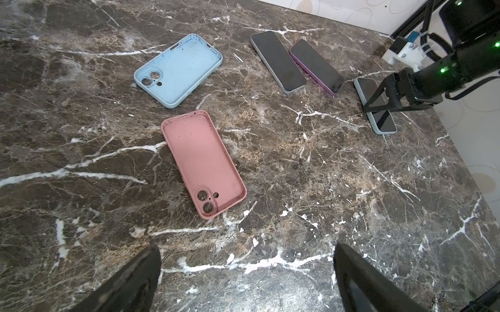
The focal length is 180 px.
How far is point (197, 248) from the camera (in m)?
0.224
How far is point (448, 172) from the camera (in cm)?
45.4
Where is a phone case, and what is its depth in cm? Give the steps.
Location: (216, 187)
Edges: (181, 115), (226, 210)
Span in the image = √((226 − 181)² + (210 − 115)²) = 105 px
Physical span ≈ 15.3 cm
Distance = focal length × physical span / span in the image = 180 × 15.3 / 105 = 26.2 cm
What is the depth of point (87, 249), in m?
0.191
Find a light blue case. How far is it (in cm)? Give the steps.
Location: (176, 72)
Edges: (162, 52), (196, 87)
Span in the image = √((196 − 162)² + (87 − 52)²) = 49 px
Physical span ≈ 8.1 cm
Distance = focal length × physical span / span in the image = 180 × 8.1 / 49 = 29.8 cm
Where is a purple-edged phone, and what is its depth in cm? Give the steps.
Location: (304, 54)
Edges: (294, 45), (339, 88)
Span in the image = √((339 − 294)² + (88 − 45)²) = 62 px
Physical span ≈ 14.6 cm
Distance = focal length × physical span / span in the image = 180 × 14.6 / 62 = 42.4 cm
